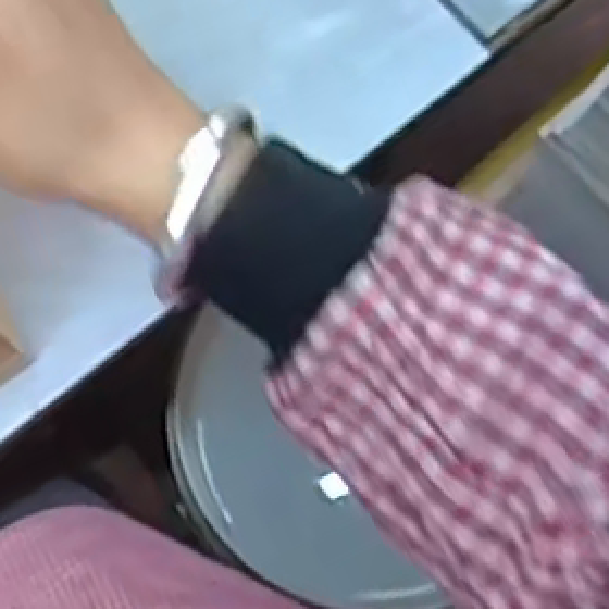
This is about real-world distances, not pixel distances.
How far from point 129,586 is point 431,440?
0.940ft

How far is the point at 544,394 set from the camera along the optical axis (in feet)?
1.077

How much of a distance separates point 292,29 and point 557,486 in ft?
0.786

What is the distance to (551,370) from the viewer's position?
1.081 ft

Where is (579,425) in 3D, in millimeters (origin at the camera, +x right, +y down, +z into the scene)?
(71, 31, 324)

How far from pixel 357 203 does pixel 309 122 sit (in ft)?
0.482

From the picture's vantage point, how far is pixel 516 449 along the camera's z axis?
329mm

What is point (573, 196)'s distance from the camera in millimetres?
701

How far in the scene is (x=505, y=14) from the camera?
488 mm

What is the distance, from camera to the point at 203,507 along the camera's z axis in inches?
30.64

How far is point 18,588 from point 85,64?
0.329m

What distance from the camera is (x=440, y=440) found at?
32.6 cm

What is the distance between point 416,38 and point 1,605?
322 millimetres

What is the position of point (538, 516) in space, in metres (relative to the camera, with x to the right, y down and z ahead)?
(0.061, 0.054, 0.326)

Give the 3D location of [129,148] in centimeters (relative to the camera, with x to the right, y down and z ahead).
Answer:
(-4.7, -4.2, 32.4)

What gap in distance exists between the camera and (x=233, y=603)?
22.98 inches

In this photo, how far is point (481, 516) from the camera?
32.8 cm

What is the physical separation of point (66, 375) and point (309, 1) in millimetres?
180
